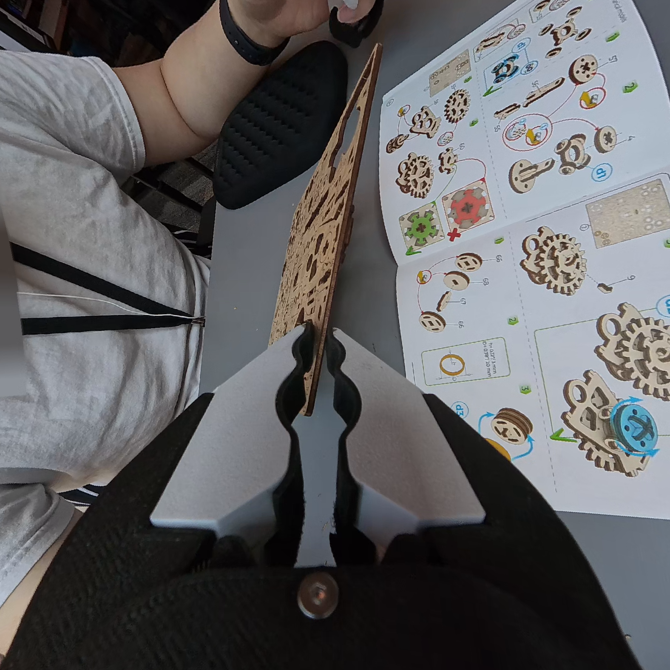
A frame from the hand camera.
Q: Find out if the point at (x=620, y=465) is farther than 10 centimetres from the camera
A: yes
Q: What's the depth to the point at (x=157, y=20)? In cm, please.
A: 215.3 centimetres from the camera.
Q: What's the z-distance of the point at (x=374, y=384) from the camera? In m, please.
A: The point at (x=374, y=384) sits about 0.098 metres away.
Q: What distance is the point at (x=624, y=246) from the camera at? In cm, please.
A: About 16.9 centimetres from the camera.
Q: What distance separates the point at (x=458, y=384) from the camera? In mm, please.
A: I'd estimate 201 millimetres.
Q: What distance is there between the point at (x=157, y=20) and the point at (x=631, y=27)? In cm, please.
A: That's roughly 288.9 centimetres.
